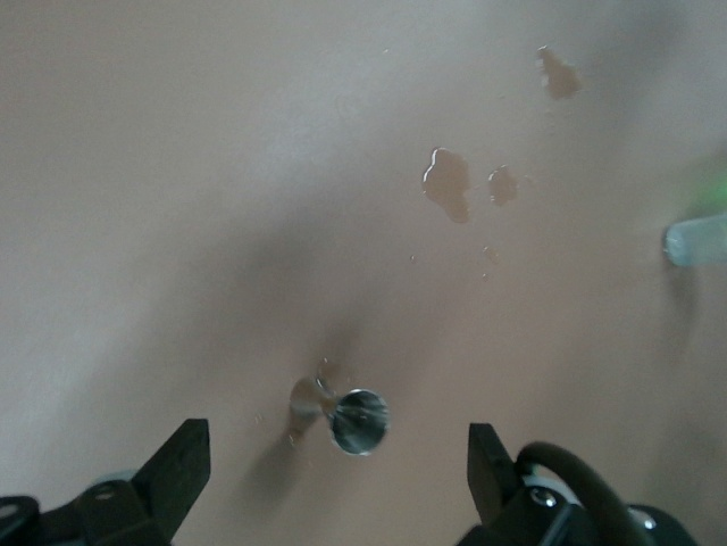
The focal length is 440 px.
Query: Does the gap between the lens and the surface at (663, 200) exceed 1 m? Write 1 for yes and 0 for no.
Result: 0
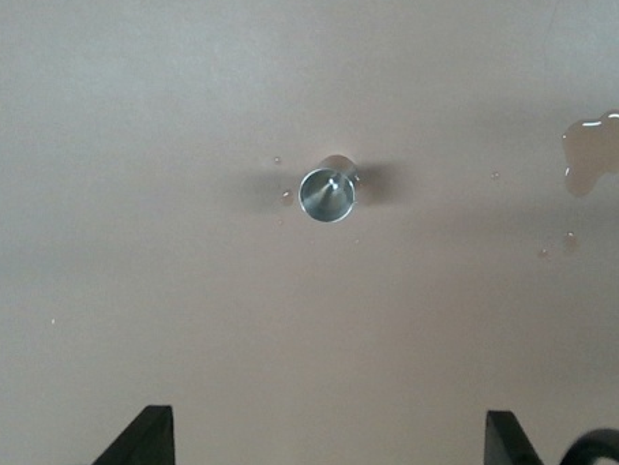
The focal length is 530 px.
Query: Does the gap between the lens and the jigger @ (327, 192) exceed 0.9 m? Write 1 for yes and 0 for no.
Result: 0
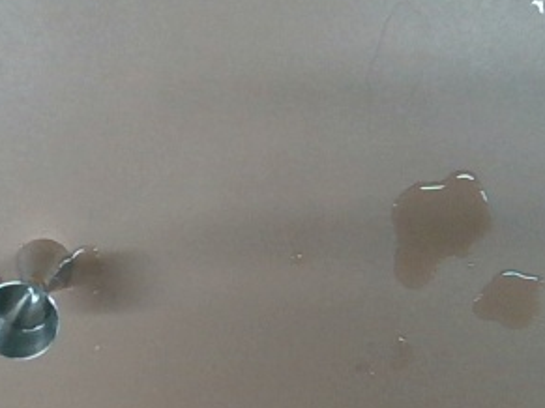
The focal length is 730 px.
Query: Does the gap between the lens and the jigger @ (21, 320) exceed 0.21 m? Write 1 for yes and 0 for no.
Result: 1
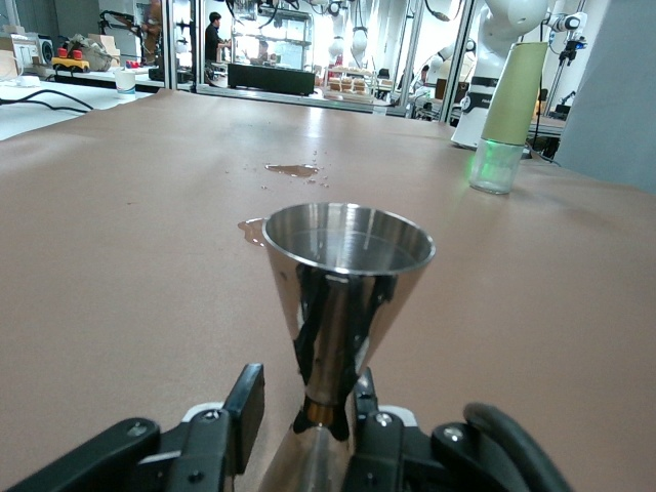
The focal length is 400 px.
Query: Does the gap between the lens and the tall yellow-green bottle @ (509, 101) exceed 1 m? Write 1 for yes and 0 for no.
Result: 0
